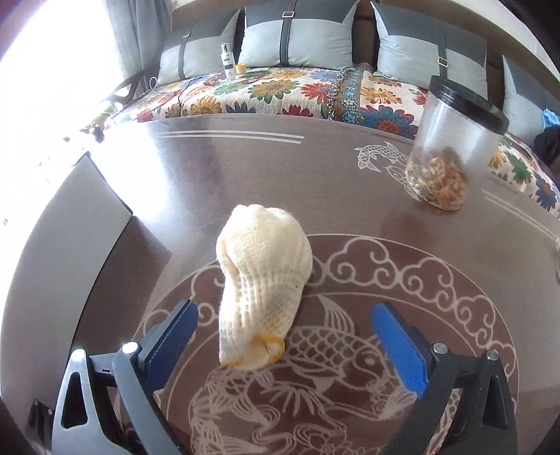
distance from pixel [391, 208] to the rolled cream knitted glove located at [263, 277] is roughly 14 cm
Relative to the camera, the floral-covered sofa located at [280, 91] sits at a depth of 53 cm.
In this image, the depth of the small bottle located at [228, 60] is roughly 62 cm.
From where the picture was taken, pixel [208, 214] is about 20 cm away.
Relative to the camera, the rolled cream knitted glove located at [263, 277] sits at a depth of 11 cm.
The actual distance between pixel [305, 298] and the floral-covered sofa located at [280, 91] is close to 62 cm.
